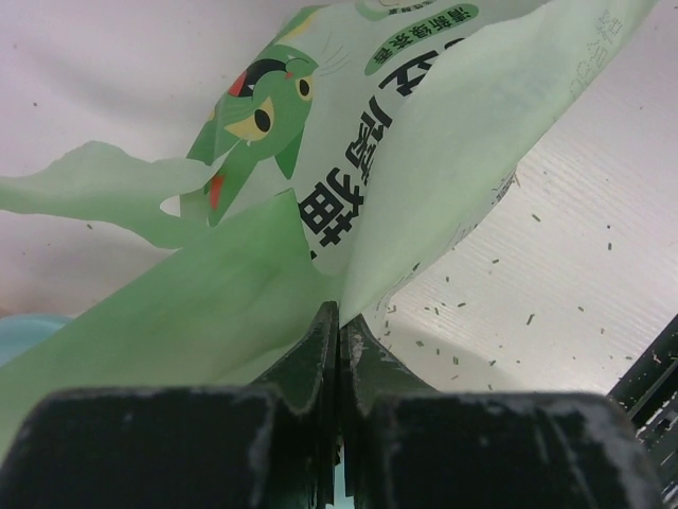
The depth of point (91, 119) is 0.31 m.
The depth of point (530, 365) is 0.35 m.
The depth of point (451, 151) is 0.12 m.
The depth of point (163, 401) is 0.03 m.
